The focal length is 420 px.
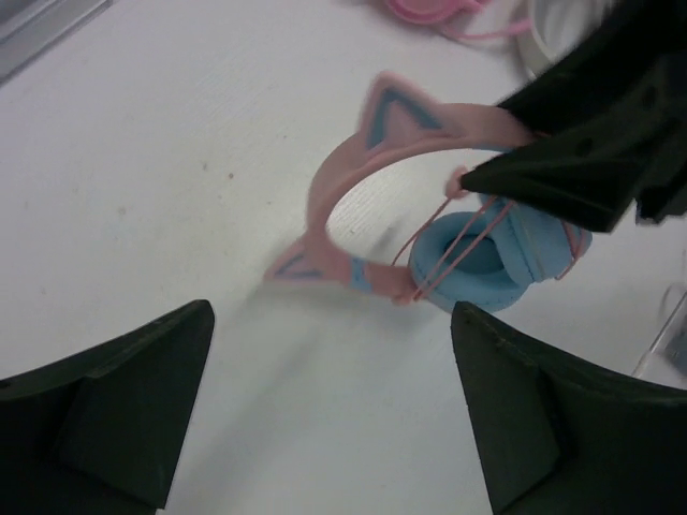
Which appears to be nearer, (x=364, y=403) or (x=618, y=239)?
(x=364, y=403)

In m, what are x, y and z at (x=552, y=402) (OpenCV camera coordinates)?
(0.038, 0.026, 0.076)

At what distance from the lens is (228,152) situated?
42.3 cm

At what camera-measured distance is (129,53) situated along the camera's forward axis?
416 mm

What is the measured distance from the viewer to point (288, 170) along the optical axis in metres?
0.433

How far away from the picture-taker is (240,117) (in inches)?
16.93

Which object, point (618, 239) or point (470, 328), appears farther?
point (618, 239)

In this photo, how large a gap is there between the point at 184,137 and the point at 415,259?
0.875 feet

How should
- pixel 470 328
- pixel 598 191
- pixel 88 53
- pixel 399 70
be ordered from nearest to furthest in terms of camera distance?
pixel 470 328, pixel 598 191, pixel 88 53, pixel 399 70

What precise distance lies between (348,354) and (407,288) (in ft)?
0.435

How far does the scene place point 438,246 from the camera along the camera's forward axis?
303 mm

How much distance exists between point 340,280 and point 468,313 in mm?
181

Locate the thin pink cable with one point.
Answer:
(455,245)

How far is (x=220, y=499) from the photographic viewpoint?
0.380m

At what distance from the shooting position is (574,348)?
47.7 centimetres

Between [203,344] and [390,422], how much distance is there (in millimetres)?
327

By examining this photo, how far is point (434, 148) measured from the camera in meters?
0.201

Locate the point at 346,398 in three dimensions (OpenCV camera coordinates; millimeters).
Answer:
(2, 140, 416)
